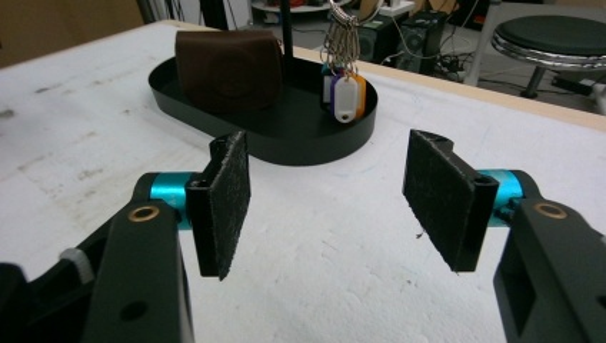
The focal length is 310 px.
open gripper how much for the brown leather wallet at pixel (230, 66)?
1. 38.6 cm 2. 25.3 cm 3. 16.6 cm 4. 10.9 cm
4
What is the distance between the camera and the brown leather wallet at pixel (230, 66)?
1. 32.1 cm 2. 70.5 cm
1
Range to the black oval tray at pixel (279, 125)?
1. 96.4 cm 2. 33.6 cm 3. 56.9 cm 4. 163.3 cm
2
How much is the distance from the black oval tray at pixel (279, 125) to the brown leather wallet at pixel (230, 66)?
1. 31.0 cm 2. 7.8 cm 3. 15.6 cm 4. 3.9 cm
2
